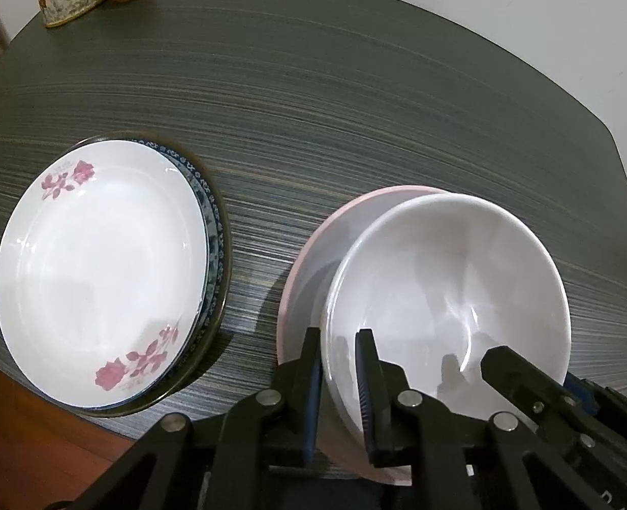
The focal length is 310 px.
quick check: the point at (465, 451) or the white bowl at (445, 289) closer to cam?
the point at (465, 451)
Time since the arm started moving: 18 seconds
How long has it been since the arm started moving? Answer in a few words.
18 seconds
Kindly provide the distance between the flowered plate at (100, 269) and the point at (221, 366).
about 10.4 centimetres
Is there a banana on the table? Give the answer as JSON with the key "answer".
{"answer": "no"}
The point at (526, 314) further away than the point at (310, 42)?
no
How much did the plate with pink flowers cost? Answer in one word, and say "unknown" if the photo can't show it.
Unknown
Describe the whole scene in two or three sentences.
A dark, streaky grey table holds a stack of plates on the left, topped by a white one with pink flowers. On the right, a white bowl sits in a larger pink-rimmed dish, with black gripper fingers reaching in from the bottom of the view.
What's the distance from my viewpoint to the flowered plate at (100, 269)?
about 17.4 centimetres
